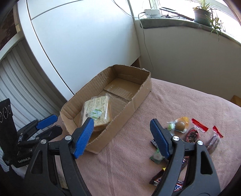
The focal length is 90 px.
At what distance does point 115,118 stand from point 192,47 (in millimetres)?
640

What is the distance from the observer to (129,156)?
0.565 ft

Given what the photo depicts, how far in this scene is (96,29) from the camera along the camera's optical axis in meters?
0.351

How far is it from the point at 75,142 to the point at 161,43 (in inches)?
27.83

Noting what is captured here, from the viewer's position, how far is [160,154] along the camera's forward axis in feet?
0.464

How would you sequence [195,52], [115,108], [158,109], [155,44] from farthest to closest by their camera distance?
[155,44], [195,52], [115,108], [158,109]

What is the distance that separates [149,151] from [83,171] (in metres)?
0.169

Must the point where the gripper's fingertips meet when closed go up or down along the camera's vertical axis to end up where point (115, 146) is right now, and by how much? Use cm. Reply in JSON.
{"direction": "down", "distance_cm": 8.5}

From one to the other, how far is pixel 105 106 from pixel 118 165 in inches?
5.85

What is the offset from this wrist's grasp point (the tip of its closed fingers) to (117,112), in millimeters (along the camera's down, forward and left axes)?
(12, 130, 12)

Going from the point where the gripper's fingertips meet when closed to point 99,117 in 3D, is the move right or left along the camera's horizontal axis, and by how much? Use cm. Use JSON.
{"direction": "left", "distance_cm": 5.3}

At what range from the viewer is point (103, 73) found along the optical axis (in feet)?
1.092

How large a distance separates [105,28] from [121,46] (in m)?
0.168

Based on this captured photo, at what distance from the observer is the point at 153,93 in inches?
10.76

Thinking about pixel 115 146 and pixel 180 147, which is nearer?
pixel 180 147

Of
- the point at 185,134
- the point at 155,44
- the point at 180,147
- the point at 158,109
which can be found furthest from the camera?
the point at 155,44

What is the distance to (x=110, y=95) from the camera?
31.1 cm

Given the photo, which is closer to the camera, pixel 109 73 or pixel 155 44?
pixel 109 73

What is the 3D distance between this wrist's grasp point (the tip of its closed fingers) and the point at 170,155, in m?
0.085

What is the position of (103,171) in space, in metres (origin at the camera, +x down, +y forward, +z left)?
(0.173, 0.157, 0.040)

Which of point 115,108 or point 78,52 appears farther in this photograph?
point 78,52

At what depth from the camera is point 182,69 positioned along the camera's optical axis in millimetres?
571

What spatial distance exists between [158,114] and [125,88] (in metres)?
0.147

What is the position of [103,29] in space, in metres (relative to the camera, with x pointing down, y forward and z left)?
(-0.331, 0.382, 0.087)

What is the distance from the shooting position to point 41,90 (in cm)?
33.4

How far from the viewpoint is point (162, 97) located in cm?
25.6

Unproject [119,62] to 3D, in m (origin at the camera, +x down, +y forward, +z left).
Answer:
(-0.205, 0.559, 0.012)
